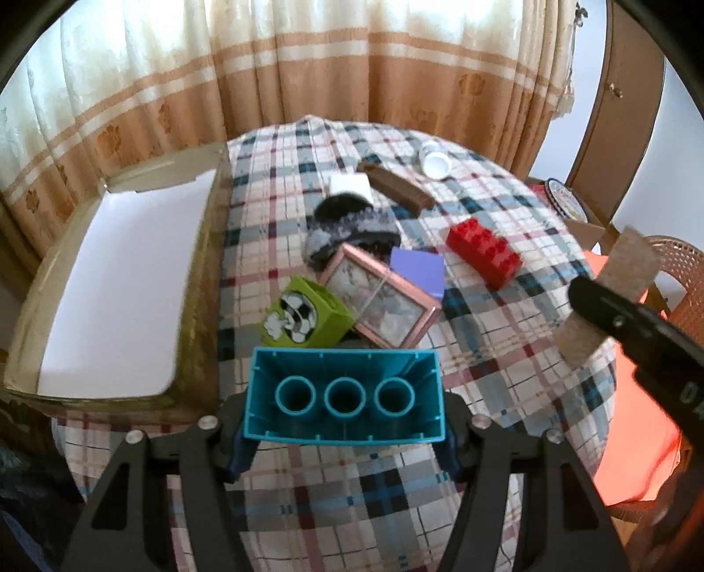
What's the difference between how far the surface at (500, 200) is and how far the surface at (273, 447) is from the camera? Measure in millimeters. Answer in JSON.
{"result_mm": 126}
Depth reading at the surface at (138, 411)? Measure in millimeters. Answer in JSON.
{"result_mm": 99}
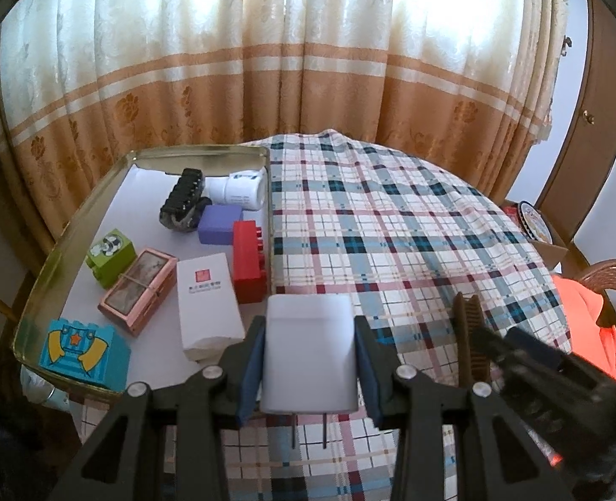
Depth reading at the surface at (330, 69)? Measure in millimeters. Answer in JSON.
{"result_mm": 467}
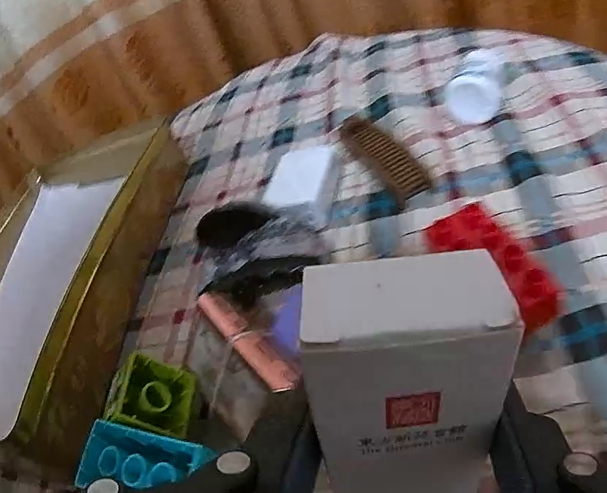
Depth reading at the surface at (455, 65)? Measure in millimeters. Answer in JSON.
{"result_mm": 321}
